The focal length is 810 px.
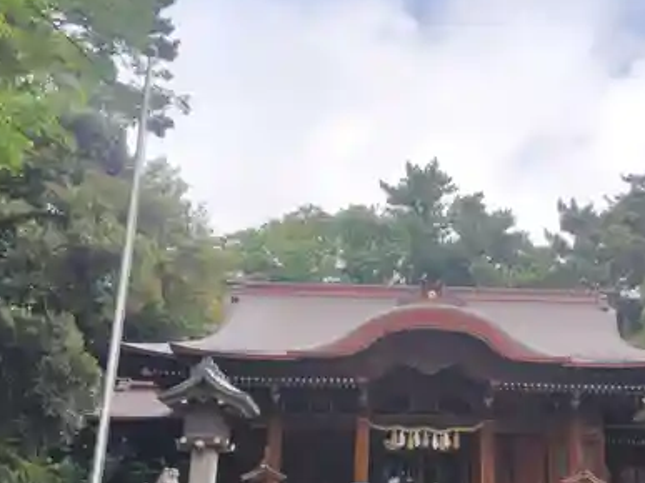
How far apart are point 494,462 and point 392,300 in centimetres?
655

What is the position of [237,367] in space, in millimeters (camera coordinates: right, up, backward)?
(-1697, -2567, -16605)

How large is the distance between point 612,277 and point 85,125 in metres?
30.8

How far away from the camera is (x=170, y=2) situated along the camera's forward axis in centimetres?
906

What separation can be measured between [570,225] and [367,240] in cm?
1104

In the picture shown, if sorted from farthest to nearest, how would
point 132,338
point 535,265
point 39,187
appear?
point 535,265 > point 132,338 > point 39,187

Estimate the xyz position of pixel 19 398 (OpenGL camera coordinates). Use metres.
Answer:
(-4.63, -2.45, -13.00)

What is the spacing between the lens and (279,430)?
55.0ft

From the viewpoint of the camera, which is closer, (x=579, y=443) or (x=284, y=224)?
(x=579, y=443)

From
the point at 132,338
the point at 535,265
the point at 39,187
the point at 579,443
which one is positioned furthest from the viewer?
the point at 535,265

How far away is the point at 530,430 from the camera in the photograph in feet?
54.8

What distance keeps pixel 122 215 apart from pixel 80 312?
6.01 ft

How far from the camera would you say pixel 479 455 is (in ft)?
54.2

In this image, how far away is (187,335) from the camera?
23.1 metres

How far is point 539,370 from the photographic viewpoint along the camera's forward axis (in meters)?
16.2

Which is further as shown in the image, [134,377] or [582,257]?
[582,257]

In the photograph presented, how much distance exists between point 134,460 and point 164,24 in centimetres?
1018

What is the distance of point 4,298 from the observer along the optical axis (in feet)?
42.2

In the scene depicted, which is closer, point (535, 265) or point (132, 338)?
point (132, 338)

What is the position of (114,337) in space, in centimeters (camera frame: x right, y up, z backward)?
(-277, -131, -1124)

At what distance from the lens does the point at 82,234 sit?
12.9 meters

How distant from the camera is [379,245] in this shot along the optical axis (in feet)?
143

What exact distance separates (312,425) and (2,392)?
20.9ft
